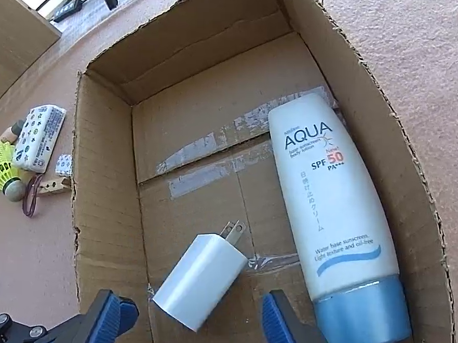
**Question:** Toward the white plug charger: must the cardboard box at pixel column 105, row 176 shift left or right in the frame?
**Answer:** right

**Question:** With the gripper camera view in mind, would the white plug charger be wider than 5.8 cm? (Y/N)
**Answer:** N

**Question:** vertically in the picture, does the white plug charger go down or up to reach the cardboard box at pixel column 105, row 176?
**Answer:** up

